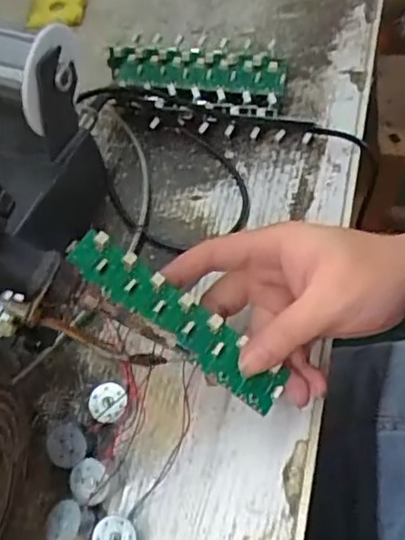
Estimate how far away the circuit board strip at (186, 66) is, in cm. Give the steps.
Opposite edges: (108, 62), (286, 76)
Physical size ≈ 14.8 cm
Size in pixels = √((286 − 108)² + (76 − 62)²) = 179 px
Focal length ≈ 590 px
Distance from the camera = focal length × physical size ÷ size in pixels = 590 × 14.8 ÷ 179 = 48.8 cm
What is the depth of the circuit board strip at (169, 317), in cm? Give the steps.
Opposite edges: (79, 240), (278, 396)
Physical size ≈ 14.0 cm
Size in pixels = √((278 − 79)² + (396 − 240)²) = 253 px
Distance from the camera = focal length × physical size ÷ size in pixels = 590 × 14.0 ÷ 253 = 32.6 cm
